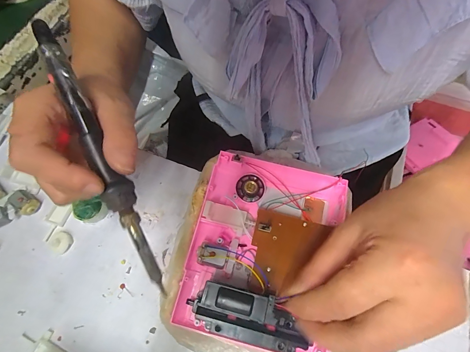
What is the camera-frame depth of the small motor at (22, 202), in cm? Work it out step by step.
Opposite edges: (14, 191), (34, 213)
Physical span parallel to the image plane ≈ 3.2 cm
Span in the image = sqrt((34 - 14)^2 + (213 - 191)^2) = 30 px
Focal length ≈ 270 px
Distance from the camera = focal length * physical span / span in the image = 270 * 3.2 / 30 = 28.8 cm
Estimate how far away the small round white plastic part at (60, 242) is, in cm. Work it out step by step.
Opposite edges: (69, 232), (53, 250)
Physical span parallel to the image plane ≈ 2.5 cm
Span in the image = sqrt((69 - 53)^2 + (250 - 232)^2) = 24 px
Distance from the camera = focal length * physical span / span in the image = 270 * 2.5 / 24 = 28.1 cm
